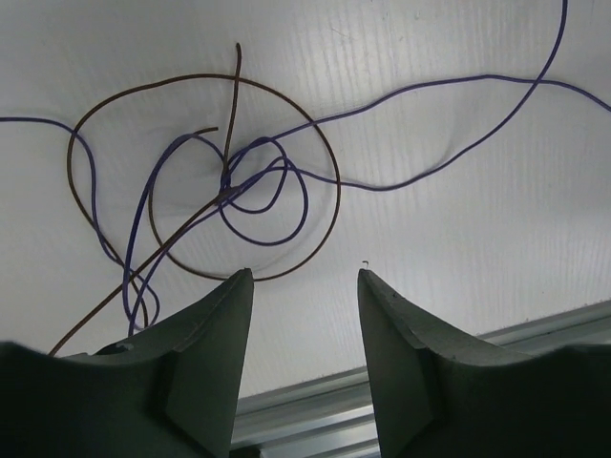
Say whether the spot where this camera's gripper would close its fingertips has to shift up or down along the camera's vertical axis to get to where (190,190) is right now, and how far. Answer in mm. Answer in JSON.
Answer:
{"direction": "up", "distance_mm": 42}

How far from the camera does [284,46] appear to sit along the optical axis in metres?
0.17

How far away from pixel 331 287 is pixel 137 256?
11.5cm

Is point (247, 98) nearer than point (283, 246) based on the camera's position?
Yes

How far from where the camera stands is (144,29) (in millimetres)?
164

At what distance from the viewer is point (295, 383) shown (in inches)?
10.46

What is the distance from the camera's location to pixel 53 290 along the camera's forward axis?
0.709 feet

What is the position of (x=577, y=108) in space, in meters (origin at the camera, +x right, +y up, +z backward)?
(0.153, 0.069, -0.194)

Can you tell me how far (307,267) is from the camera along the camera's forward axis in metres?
0.22

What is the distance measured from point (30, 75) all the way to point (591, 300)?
0.36 meters

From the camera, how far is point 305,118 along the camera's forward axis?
18.6cm

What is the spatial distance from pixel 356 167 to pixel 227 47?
0.09 m

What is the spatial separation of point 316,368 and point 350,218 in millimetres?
115

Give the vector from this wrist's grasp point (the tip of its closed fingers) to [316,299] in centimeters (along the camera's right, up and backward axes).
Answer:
(1.5, -2.2, -8.5)

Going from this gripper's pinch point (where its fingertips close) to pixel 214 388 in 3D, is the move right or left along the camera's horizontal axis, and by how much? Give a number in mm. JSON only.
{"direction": "left", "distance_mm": 18}

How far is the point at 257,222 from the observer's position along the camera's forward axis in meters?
0.21

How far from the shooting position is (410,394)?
71 mm

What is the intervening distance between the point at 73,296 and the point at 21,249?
3.7 cm

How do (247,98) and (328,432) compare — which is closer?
(247,98)

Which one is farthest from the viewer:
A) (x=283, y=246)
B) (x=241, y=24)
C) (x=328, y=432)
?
(x=328, y=432)

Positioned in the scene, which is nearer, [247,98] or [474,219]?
[247,98]

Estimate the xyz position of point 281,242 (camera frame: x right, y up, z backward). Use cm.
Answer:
(-0.8, -0.3, -21.5)

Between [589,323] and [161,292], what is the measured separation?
304 millimetres

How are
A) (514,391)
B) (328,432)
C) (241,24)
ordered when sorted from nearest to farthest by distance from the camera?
(514,391) < (241,24) < (328,432)

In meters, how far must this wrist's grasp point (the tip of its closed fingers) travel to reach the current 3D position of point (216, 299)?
0.04

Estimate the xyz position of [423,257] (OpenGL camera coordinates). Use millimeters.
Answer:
(79, -13, -228)

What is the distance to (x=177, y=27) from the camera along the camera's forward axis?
0.540 feet
